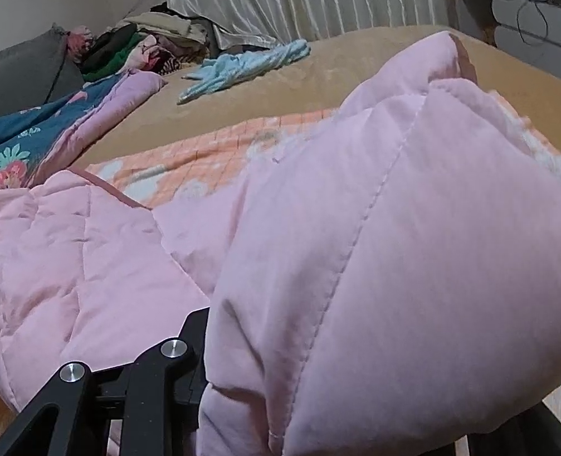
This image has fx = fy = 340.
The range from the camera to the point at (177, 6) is 2.18 metres.
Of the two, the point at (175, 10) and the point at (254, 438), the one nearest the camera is the point at (254, 438).
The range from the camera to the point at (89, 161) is 0.87 metres.
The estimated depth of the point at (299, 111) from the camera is 0.71 metres.
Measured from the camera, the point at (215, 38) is 2.37 metres away.
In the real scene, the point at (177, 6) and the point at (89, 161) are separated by 2.03 metres, point to point.
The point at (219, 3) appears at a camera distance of 2.23 metres.
